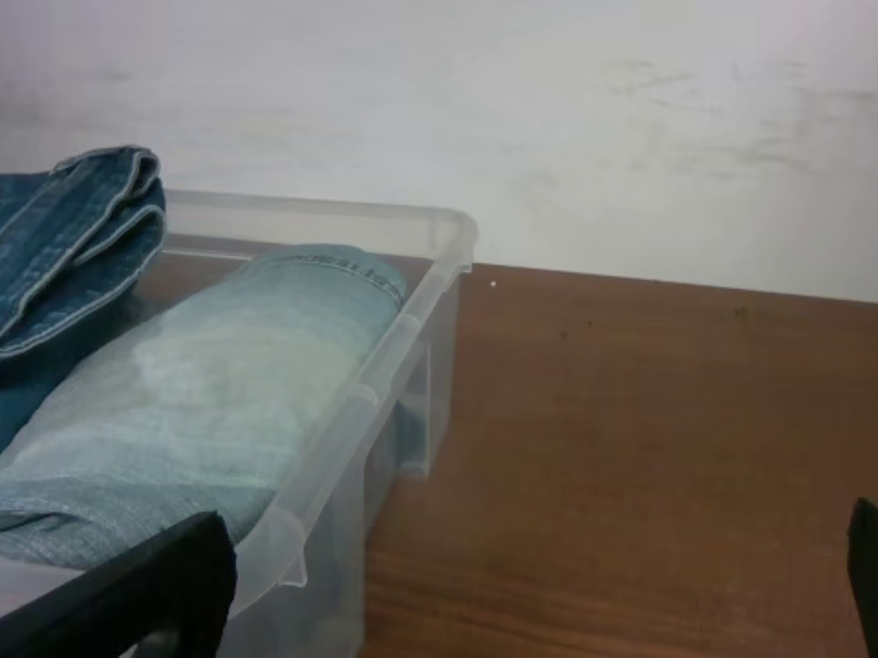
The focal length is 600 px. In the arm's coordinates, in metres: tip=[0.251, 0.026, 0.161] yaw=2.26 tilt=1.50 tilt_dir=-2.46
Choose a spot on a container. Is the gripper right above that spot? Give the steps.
Container: pixel (315, 509)
Spot straight below the gripper: below the picture
Error right in the picture ≈ -0.053 m
Error up in the picture ≈ 0.050 m
Picture right, in the arm's axes = (cos(yaw), sin(yaw)) = (cos(2.26), sin(2.26)) = (-0.636, 0.772)
Picture up, in the arm's axes = (-sin(yaw), cos(yaw)) = (-0.772, -0.636)
Move = error right × picture right + error up × picture up = -0.053 × (-0.636, 0.772) + 0.050 × (-0.772, -0.636) = (-0.005, -0.073) m
New position = tip + move = (0.251, 0.026) + (-0.005, -0.073) = (0.246, -0.047) m
Length of the move = √((-0.005)² + (-0.073)²) = 0.073 m
Lined up (within 0.02 m)? 0.073 ≥ 0.02, so no
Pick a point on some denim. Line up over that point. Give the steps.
Denim: pixel (165, 437)
Spot straight below the gripper: below the picture
Error right in the picture ≈ -0.133 m
Error up in the picture ≈ 0.112 m
Picture right, in the arm's axes = (cos(yaw), sin(yaw)) = (cos(2.26), sin(2.26)) = (-0.636, 0.772)
Picture up, in the arm's axes = (-sin(yaw), cos(yaw)) = (-0.772, -0.636)
Move = error right × picture right + error up × picture up = -0.133 × (-0.636, 0.772) + 0.112 × (-0.772, -0.636) = (-0.002, -0.174) m
New position = tip + move = (0.251, 0.026) + (-0.002, -0.174) = (0.249, -0.148) m
Length of the move = √((-0.002)² + (-0.174)²) = 0.174 m
Already lined up (within 0.02 m)? 0.174 ≥ 0.02, so no
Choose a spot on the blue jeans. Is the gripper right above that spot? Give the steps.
Blue jeans: pixel (48, 236)
Spot straight below the gripper: below the picture
Error right in the picture ≈ -0.233 m
Error up in the picture ≈ 0.210 m
Picture right, in the arm's axes = (cos(yaw), sin(yaw)) = (cos(2.26), sin(2.26)) = (-0.636, 0.772)
Picture up, in the arm's axes = (-sin(yaw), cos(yaw)) = (-0.772, -0.636)
Move = error right × picture right + error up × picture up = -0.233 × (-0.636, 0.772) + 0.210 × (-0.772, -0.636) = (-0.014, -0.313) m
New position = tip + move = (0.251, 0.026) + (-0.014, -0.313) = (0.237, -0.287) m
Length of the move = √((-0.014)² + (-0.313)²) = 0.313 m
Lined up (within 0.02 m)? 0.313 ≥ 0.02, so no
